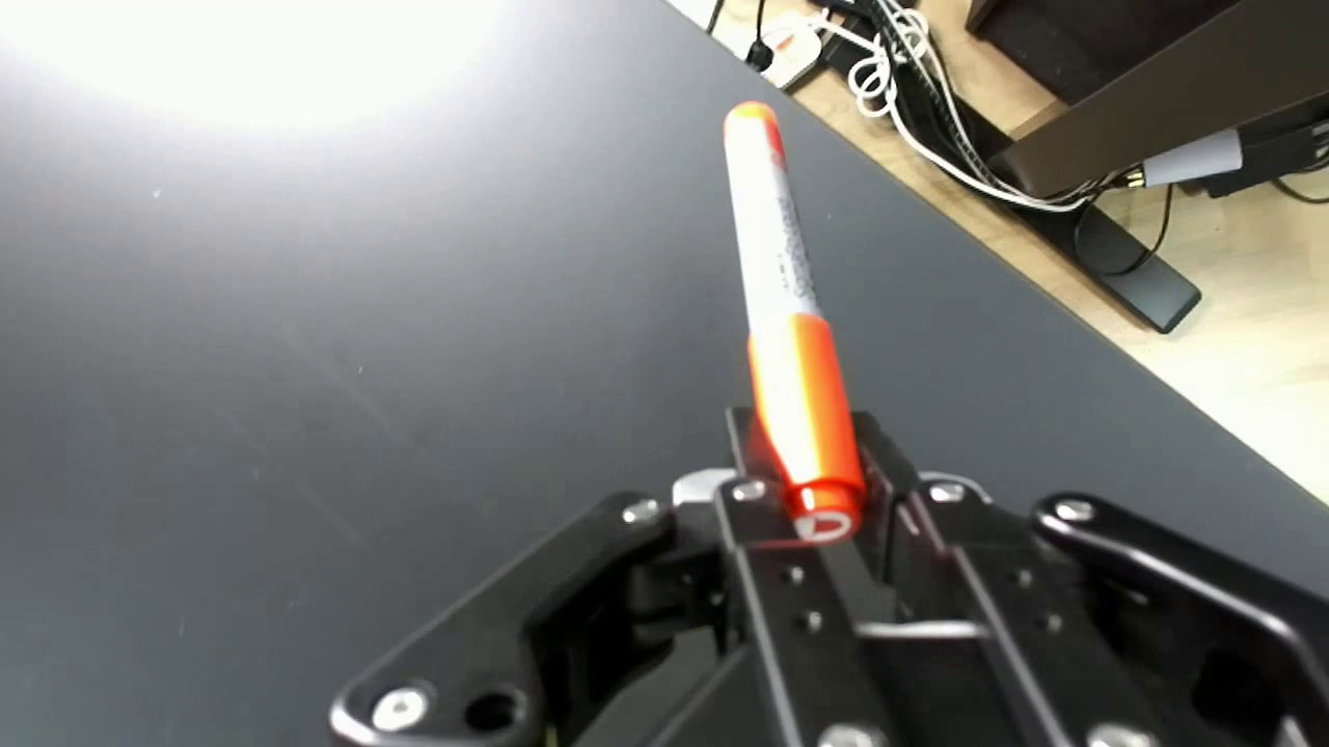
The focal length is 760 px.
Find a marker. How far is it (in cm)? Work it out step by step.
Position in the image: (801, 397)
Edge pixels: (750, 330), (822, 314)
Span in pixels = sqrt((822 - 750)**2 + (330 - 314)**2) = 74 px
True span ~ 1.6 cm
Depth = focal length * true span / span in pixels = 760 * 1.6 / 74 = 16.4 cm
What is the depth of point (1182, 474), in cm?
34.5
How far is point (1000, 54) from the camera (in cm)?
108.6
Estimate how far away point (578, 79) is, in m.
0.362
